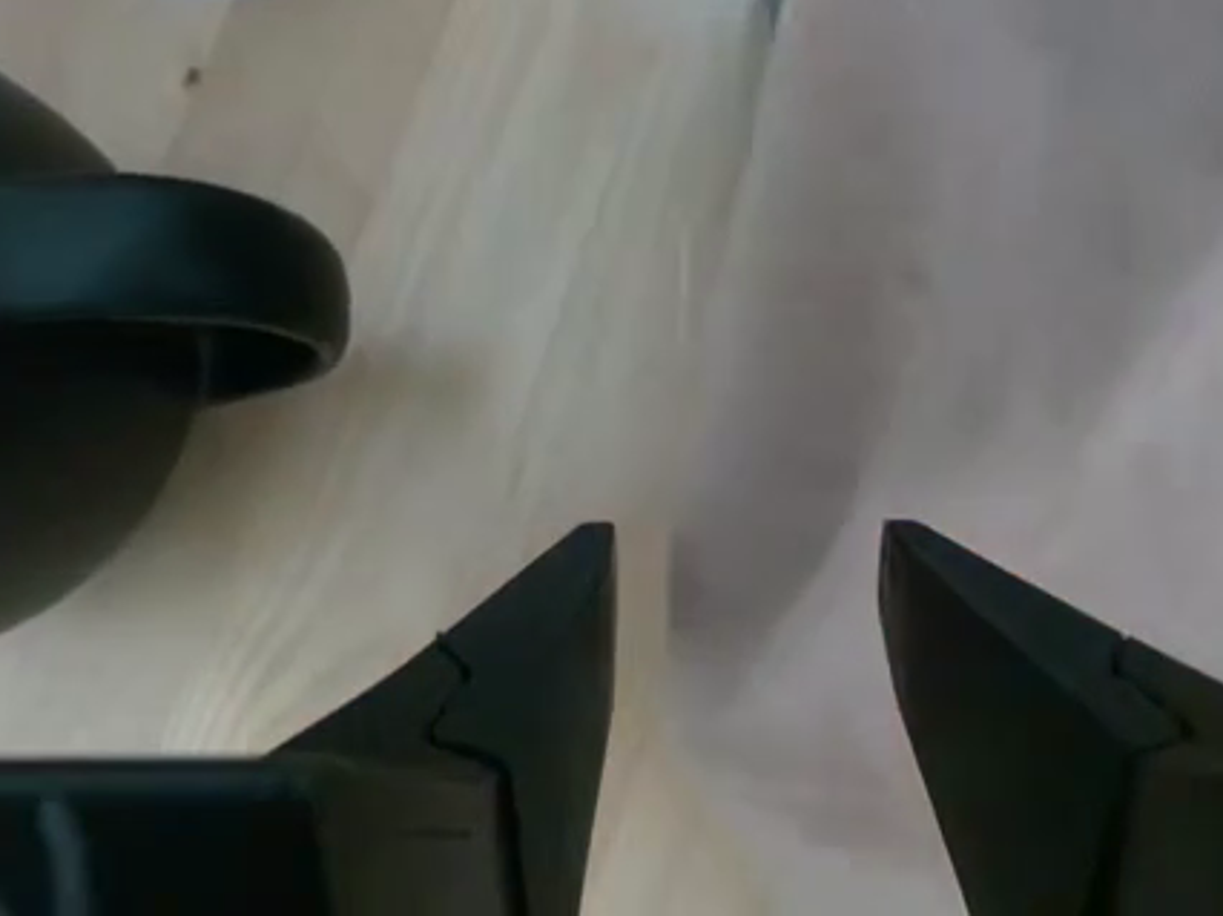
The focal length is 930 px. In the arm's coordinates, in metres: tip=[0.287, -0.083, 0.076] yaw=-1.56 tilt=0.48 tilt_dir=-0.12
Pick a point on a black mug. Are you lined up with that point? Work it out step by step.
Black mug: at (12, 302)
Going straight down, the gripper lands at: (694, 555)
Error right in the picture ≈ -0.085 m
Error up in the picture ≈ 0.031 m
Picture right, in the arm's axes = (cos(yaw), sin(yaw)) = (cos(-1.56), sin(-1.56)) = (0.011, -1.000)
Picture up, in the arm's axes = (-sin(yaw), cos(yaw)) = (1.000, 0.011)
Move = error right × picture right + error up × picture up = -0.085 × (0.011, -1.000) + 0.031 × (1.000, 0.011) = (0.030, 0.085) m
New position = tip + move = (0.287, -0.083) + (0.030, 0.085) = (0.317, 0.002) m
Length of the move = √(0.030² + 0.085²) = 0.090 m
Lined up (within 0.02 m)? 0.090 ≥ 0.02, so no
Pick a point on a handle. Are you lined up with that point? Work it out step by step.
Handle: at (107, 251)
Going straight down, the gripper lands at: (694, 555)
Error right in the picture ≈ -0.076 m
Error up in the picture ≈ 0.038 m
Picture right, in the arm's axes = (cos(yaw), sin(yaw)) = (cos(-1.56), sin(-1.56)) = (0.011, -1.000)
Picture up, in the arm's axes = (-sin(yaw), cos(yaw)) = (1.000, 0.011)
Move = error right × picture right + error up × picture up = -0.076 × (0.011, -1.000) + 0.038 × (1.000, 0.011) = (0.037, 0.076) m
New position = tip + move = (0.287, -0.083) + (0.037, 0.076) = (0.324, -0.007) m
Length of the move = √(0.037² + 0.076²) = 0.085 m
Lined up (within 0.02 m)? 0.085 ≥ 0.02, so no
